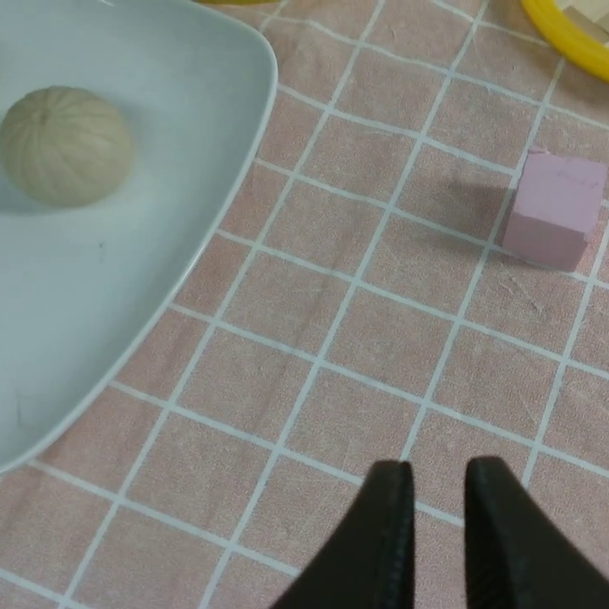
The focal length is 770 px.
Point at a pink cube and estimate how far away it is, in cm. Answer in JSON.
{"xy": [562, 183], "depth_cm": 31.6}
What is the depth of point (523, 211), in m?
0.309
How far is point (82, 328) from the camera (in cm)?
31.5
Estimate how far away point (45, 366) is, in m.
0.308
